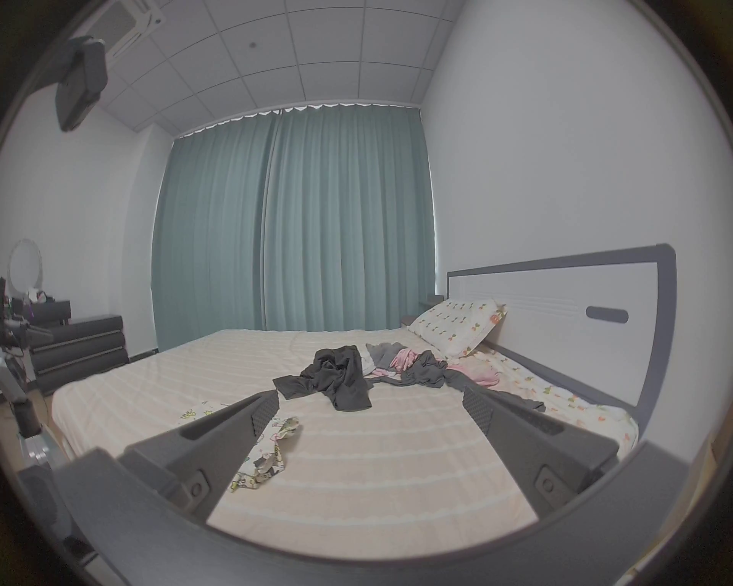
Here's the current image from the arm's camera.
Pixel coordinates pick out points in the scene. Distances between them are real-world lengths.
Could you work out the distance between point 457,132 and point 519,215? Round it.
1.0 meters.

How far apart, point to point, are point 299,157 and point 346,170? Round it.
0.5 meters.

So how much further back is point 457,132 than point 519,215, then? Round it.
0.4 meters.

Camera distance of point 299,343? Round it.
1.2 meters.

